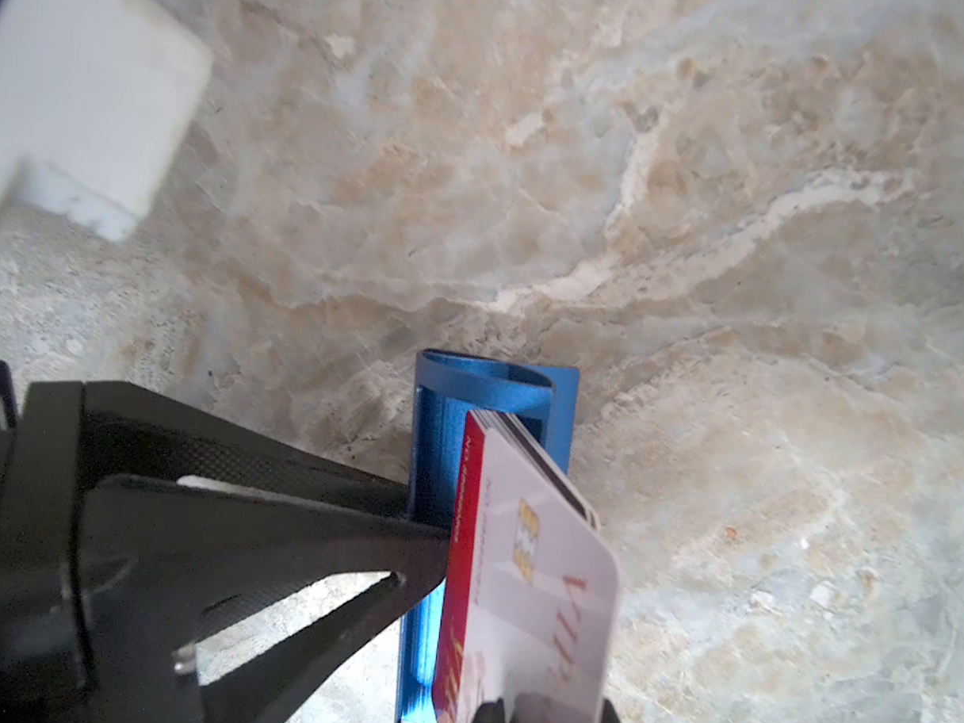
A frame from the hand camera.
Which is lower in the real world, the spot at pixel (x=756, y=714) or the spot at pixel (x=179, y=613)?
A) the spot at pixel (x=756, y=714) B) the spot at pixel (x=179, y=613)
A
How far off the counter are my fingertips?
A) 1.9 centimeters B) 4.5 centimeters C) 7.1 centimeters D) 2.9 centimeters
C
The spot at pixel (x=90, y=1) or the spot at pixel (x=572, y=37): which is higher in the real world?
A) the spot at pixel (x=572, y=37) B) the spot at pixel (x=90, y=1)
B
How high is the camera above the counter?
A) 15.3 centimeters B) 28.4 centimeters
A
